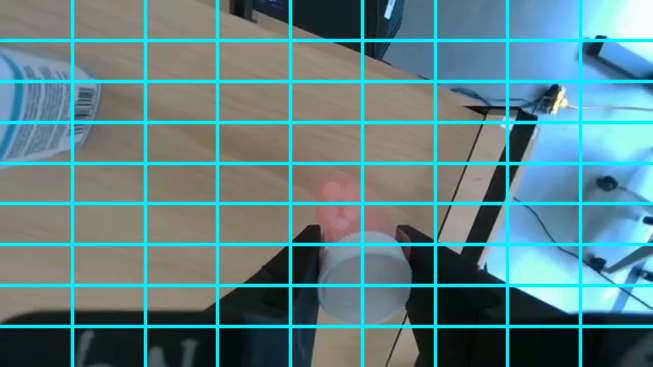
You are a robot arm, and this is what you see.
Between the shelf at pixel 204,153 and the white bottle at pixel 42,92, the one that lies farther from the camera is the shelf.
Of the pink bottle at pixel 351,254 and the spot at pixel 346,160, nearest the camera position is the pink bottle at pixel 351,254.
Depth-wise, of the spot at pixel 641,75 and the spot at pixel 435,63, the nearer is the spot at pixel 435,63.
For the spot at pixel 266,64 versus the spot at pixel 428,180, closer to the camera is the spot at pixel 266,64.
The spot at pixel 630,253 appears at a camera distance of 151.5 centimeters.
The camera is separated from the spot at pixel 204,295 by 16.8 centimeters.
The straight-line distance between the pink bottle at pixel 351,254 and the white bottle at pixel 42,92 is 10.4 centimeters.
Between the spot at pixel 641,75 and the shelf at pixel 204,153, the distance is 178.3 centimeters.
